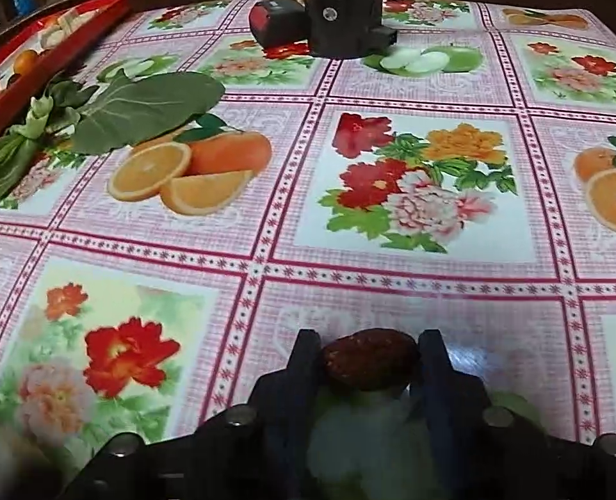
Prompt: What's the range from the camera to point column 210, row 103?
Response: 23.2 cm

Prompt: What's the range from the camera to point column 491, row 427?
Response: 7.0 cm

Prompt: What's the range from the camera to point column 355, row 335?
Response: 11.8 cm

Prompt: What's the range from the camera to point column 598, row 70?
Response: 21.1 cm

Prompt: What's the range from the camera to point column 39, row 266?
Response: 16.5 cm

